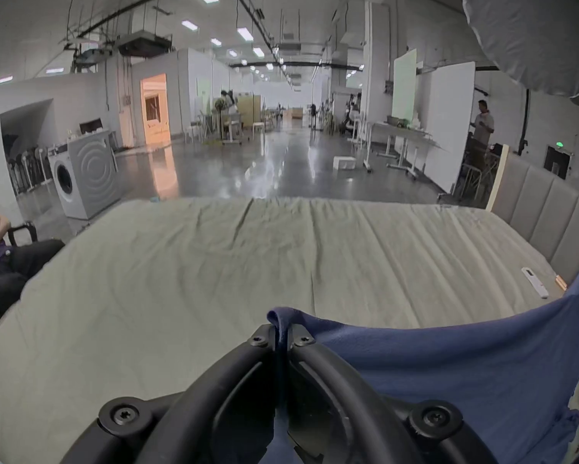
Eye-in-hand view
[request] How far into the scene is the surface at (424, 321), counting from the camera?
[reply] That's 0.381 metres.
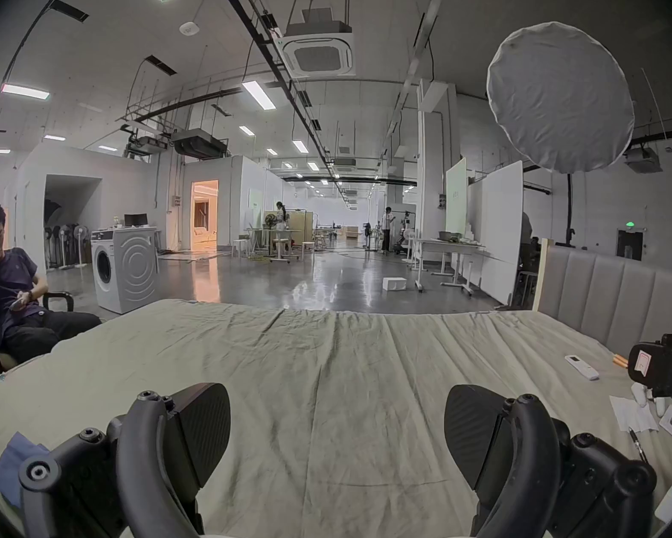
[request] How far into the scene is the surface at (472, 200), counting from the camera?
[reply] That's 3.707 metres.
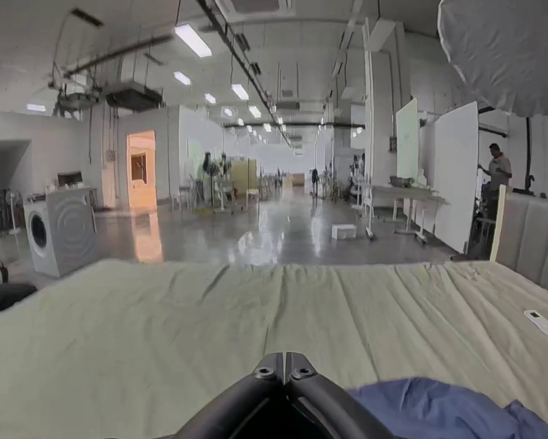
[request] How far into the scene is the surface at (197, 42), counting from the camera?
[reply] That's 3.882 metres.
